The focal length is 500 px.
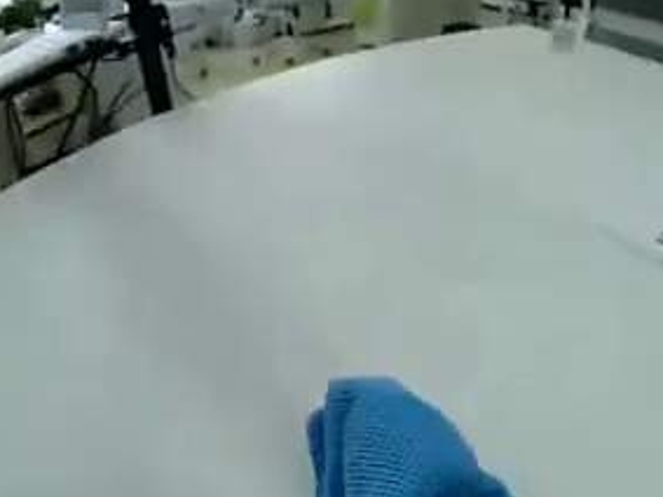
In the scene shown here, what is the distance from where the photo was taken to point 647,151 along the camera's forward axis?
0.384m

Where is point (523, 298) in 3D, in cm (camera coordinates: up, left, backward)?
(-2.4, -9.8, -23.8)

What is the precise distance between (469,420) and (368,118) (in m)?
0.327

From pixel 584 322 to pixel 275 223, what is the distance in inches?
7.58

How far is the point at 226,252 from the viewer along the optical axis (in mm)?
293

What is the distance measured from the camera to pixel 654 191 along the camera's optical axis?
1.066 feet

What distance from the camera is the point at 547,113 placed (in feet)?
1.476

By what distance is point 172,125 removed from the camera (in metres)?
0.496

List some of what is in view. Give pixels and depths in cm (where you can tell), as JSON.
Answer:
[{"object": "blue cloth", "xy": [399, 488], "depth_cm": 10.7}, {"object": "white table", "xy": [165, 364], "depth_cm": 22.4}, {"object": "black monitor stand", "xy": [141, 36]}]

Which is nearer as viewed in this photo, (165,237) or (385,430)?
(385,430)

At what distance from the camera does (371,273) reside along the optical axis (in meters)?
0.265

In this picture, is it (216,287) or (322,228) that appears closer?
(216,287)

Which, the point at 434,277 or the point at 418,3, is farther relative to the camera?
the point at 418,3

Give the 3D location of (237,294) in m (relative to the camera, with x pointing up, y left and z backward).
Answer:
(-0.024, 0.050, -0.260)

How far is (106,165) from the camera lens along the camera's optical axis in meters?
0.436

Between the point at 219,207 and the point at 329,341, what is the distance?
6.05 inches

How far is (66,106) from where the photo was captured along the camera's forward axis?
3166mm

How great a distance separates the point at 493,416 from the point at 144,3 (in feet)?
2.287
